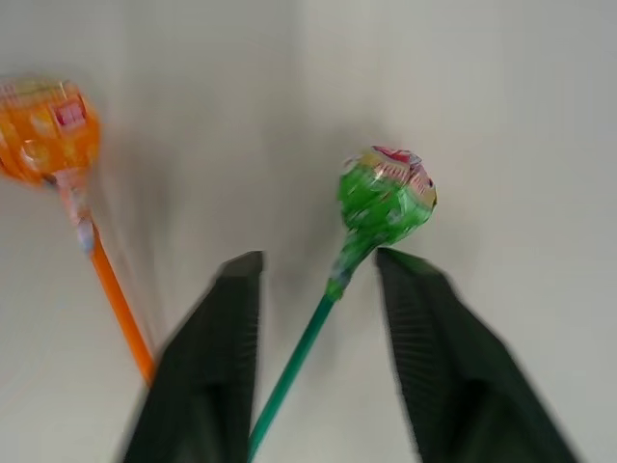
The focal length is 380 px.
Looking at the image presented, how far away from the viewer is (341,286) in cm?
9.8

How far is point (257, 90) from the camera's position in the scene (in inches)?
4.47

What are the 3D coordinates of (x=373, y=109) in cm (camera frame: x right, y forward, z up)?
(2.1, 11.3, 3.6)

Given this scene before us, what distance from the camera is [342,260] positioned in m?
0.099

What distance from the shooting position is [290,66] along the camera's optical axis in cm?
11.4

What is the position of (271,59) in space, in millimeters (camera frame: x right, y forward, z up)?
(-10, 114, 51)

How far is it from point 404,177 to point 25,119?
10.0cm

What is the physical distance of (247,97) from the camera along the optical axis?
0.373ft

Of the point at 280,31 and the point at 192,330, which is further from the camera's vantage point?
the point at 280,31

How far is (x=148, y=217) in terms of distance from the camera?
0.379 ft

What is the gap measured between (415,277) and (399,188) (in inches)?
0.96

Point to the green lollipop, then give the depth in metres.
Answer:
[386, 198], 0.093 metres

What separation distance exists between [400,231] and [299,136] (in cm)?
4.2

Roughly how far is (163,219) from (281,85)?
5.4cm

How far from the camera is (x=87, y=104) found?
10.7cm

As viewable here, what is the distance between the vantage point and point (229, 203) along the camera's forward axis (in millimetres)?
113
